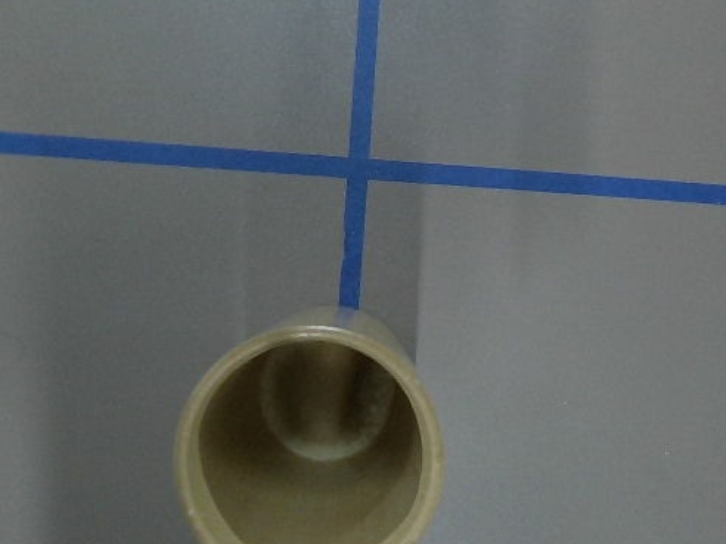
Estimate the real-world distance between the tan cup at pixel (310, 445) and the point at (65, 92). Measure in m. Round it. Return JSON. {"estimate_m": 0.20}
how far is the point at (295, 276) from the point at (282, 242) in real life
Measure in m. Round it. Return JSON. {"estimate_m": 0.02}
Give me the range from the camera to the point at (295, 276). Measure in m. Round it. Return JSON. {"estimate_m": 0.33}
